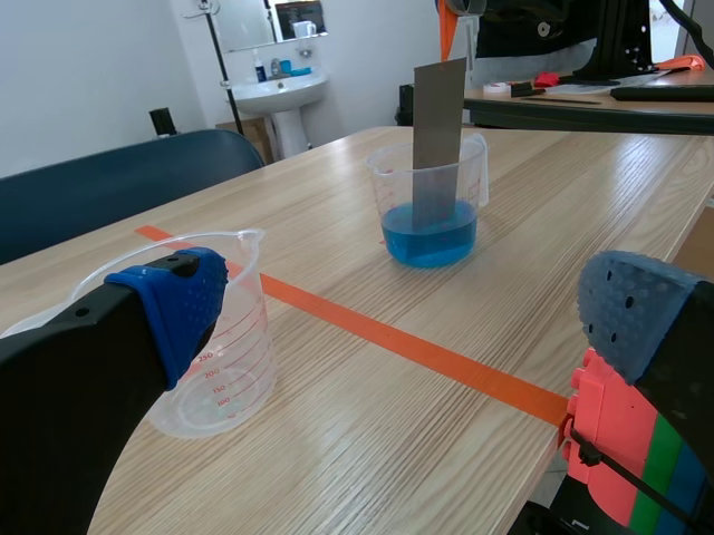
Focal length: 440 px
1. depth from camera for the blue liquid at (430, 236)
Answer in a sentence.
The blue liquid at (430, 236) has a depth from the camera of 33.9 cm.
2. how far apart the spot at pixel (493, 302) and the blue liquid at (430, 236)
Answer in a sentence.
The distance of the spot at pixel (493, 302) from the blue liquid at (430, 236) is about 7.1 cm.
3. is the spot at pixel (112, 69) closer than 400 cm to the camera
(yes/no)
Yes.
